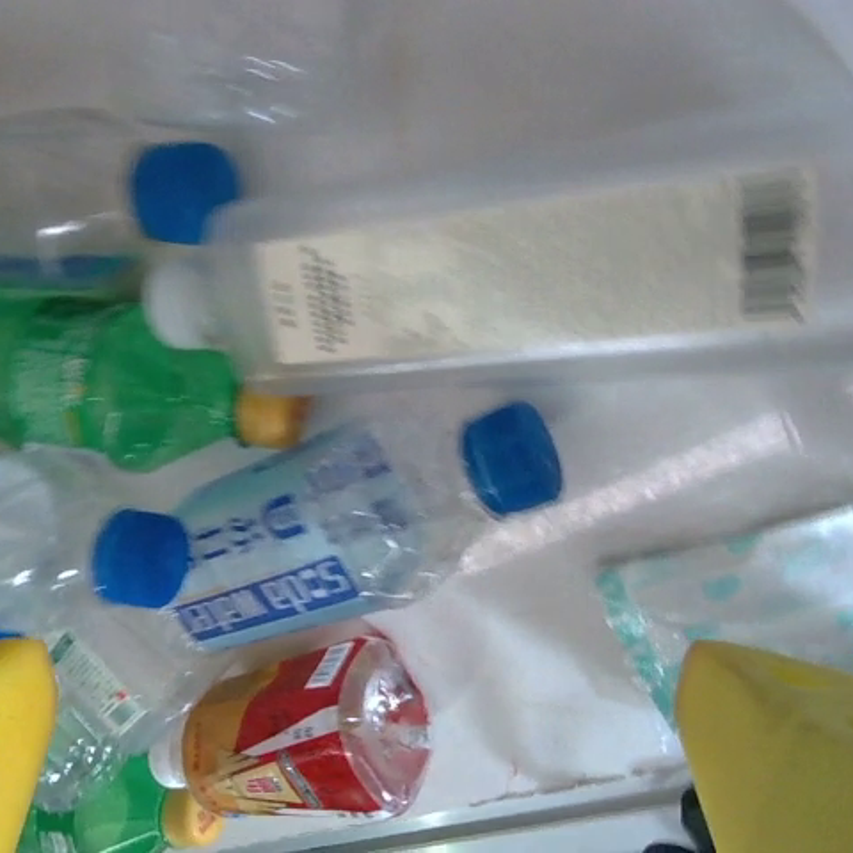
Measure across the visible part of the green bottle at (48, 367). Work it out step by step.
Physical size ≈ 4.9 cm
Endpoints: (42, 441), (55, 298)
Apparent size = √((55 − 42)² + (441 − 298)²) = 144 px
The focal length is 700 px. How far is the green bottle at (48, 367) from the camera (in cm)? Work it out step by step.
Distance from the camera = focal length × physical size / apparent size = 700 × 4.9 / 144 = 23.8 cm
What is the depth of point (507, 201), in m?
0.15
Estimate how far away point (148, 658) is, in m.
0.27
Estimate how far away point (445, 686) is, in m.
0.29
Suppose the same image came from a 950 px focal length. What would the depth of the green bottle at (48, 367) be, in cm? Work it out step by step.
Distance from the camera = focal length × physical size / apparent size = 950 × 4.9 / 144 = 32.3 cm
